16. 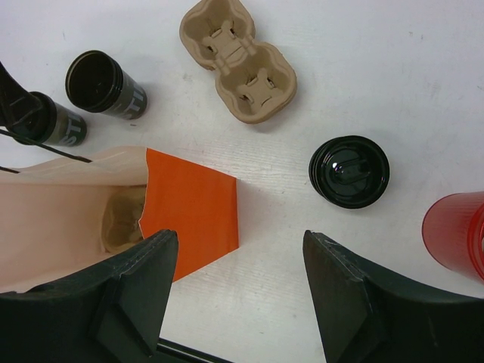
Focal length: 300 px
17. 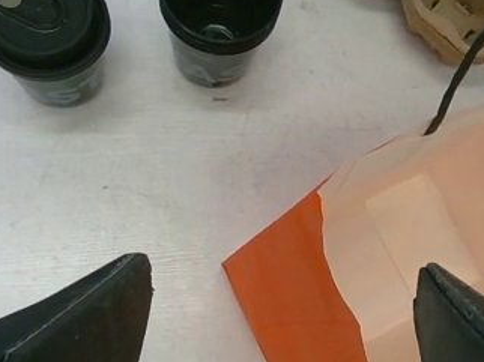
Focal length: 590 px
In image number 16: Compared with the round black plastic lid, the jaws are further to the left in the image.
